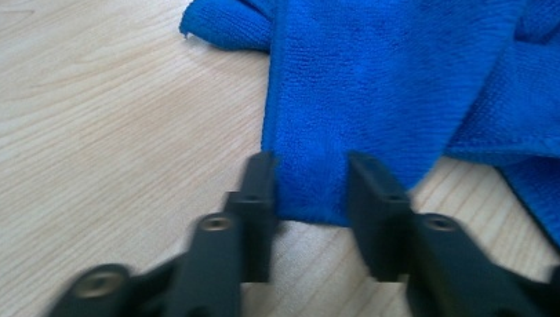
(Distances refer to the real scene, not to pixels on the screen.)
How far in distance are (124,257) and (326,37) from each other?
11.5 centimetres

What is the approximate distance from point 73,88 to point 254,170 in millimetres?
105

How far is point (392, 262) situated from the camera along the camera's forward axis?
0.242 feet

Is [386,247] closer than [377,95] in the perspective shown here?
Yes

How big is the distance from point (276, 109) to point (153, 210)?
0.058m

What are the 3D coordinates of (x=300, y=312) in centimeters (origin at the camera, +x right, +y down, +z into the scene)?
(0.6, 4.9, 9.5)

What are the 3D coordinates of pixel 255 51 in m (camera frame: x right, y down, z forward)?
(-0.012, -0.053, 0.148)

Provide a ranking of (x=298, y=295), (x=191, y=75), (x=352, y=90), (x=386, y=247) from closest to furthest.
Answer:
1. (x=386, y=247)
2. (x=298, y=295)
3. (x=352, y=90)
4. (x=191, y=75)

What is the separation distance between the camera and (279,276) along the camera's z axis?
0.100m

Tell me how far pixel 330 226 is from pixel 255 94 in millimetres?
67

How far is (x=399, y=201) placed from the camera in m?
0.071

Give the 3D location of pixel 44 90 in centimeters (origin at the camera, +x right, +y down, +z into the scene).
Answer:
(-10.6, -3.1, 13.4)

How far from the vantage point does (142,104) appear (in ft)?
0.432

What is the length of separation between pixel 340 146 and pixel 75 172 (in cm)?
10.2

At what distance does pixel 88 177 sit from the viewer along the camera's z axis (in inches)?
4.54

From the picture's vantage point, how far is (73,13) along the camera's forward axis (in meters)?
0.159

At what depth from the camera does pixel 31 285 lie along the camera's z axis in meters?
0.097

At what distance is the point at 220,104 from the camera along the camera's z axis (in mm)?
133

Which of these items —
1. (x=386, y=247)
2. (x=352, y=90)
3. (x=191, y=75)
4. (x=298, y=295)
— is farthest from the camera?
(x=191, y=75)

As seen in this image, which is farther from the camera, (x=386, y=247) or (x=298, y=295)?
(x=298, y=295)

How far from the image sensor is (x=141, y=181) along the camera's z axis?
11.5 cm

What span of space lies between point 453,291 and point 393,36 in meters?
0.103

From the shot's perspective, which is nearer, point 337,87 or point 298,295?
point 298,295
